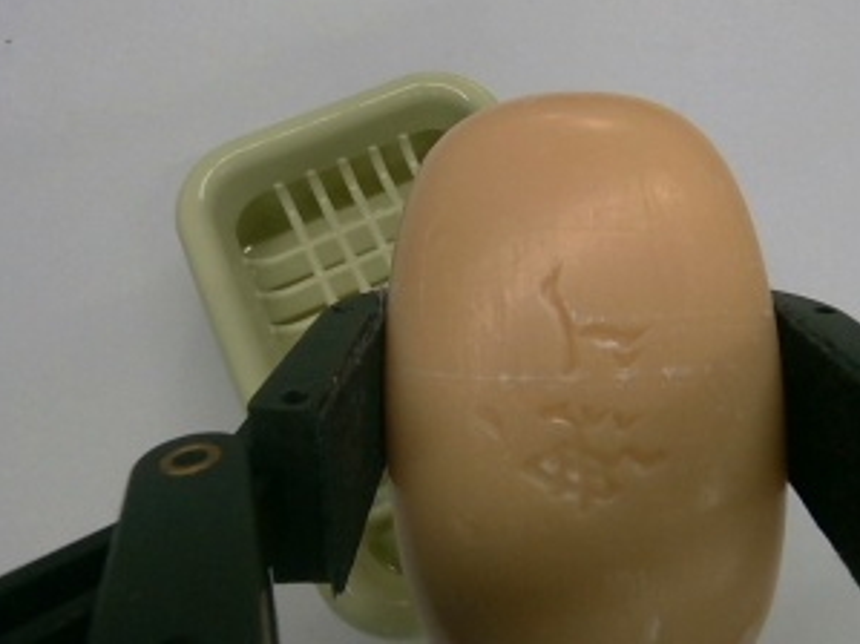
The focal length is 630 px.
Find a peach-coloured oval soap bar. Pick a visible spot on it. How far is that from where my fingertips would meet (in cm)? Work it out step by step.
Where the fingertips would meet: pixel (562, 340), depth ≈ 11.4 cm
Peach-coloured oval soap bar: pixel (588, 435), depth ≈ 7.4 cm
Ahead = object depth - fingertip depth = 7.4 - 11.4 = -4.0 cm
Right of the fingertips ≈ 0.0 cm
Down from the fingertips ≈ 0.9 cm
Straight-line distance = √(ahead² + right² + down²) = √((-4.0)² + 0.0² + 0.9²) = 4.1 cm
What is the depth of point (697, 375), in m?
0.076
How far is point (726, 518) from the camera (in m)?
0.076
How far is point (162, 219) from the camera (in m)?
0.178
